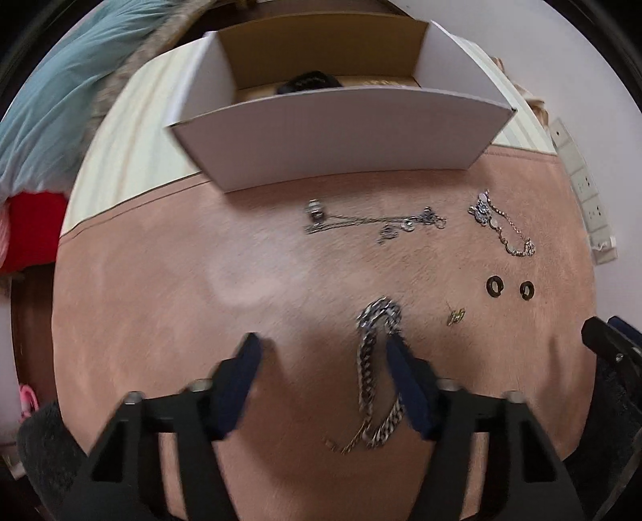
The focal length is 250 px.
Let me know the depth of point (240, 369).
About 8.9 cm from the camera.

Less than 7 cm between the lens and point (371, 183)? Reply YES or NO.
NO.

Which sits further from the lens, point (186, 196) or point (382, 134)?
Point (186, 196) is deeper.

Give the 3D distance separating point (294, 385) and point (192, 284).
8.6 cm

